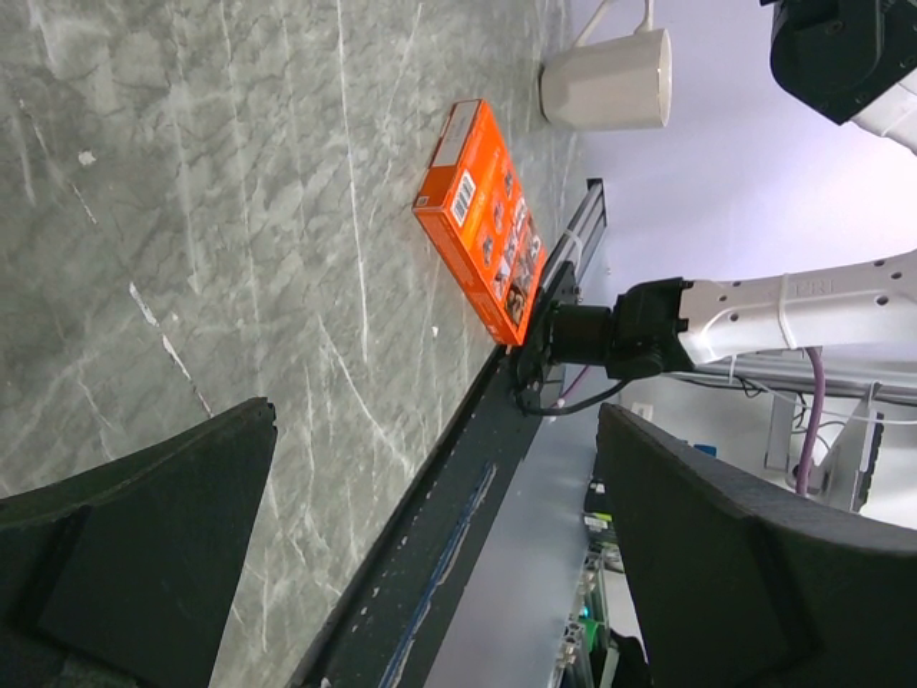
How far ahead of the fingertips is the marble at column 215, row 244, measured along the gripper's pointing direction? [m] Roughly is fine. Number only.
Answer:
0.09
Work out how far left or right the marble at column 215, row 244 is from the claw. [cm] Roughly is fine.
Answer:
left by 9
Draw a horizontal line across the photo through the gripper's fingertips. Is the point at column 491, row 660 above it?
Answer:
no
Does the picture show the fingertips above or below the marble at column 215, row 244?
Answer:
below
